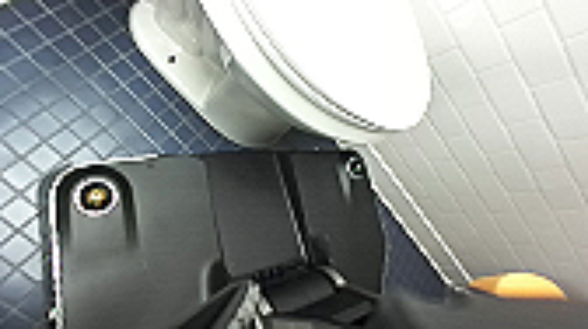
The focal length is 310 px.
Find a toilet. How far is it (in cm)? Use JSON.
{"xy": [309, 64], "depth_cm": 47.4}
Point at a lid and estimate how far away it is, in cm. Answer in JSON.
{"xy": [344, 43], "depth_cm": 52.4}
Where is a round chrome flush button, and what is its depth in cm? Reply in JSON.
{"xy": [96, 190], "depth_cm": 43.8}
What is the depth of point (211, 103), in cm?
81.2
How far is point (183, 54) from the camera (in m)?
0.82
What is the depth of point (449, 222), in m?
1.12
